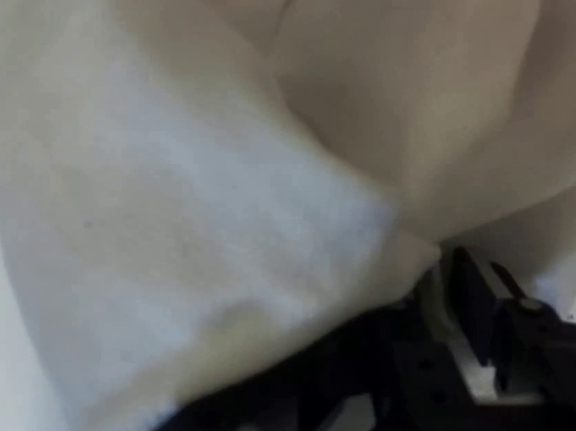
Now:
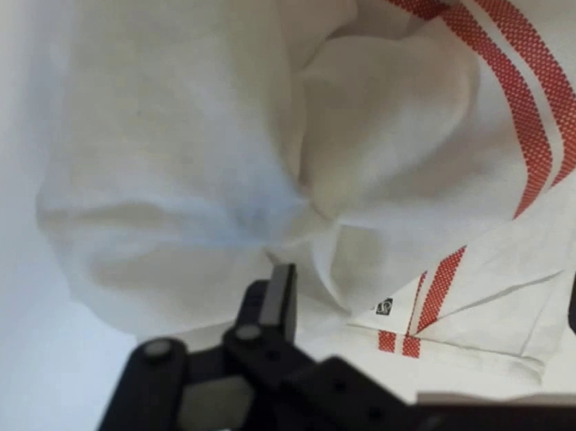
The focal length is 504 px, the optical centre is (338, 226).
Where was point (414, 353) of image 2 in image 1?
hidden
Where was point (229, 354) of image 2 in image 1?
on the gripper
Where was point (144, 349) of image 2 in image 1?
on the gripper
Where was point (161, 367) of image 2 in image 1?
on the gripper
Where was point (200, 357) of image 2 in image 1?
on the gripper
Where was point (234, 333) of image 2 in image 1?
on the gripper
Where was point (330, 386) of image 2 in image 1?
on the gripper
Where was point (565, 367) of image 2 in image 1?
out of view
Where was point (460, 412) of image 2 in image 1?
on the gripper
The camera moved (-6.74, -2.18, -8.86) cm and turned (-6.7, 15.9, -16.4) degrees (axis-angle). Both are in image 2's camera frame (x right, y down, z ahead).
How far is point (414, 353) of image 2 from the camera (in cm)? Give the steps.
Same point in image 1: hidden, so can't triangulate
Estimated depth ≈ 28.1 cm
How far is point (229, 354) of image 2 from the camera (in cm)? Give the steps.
Same point in image 1: it moves with the camera, so can't triangulate
Estimated depth ≈ 11.0 cm
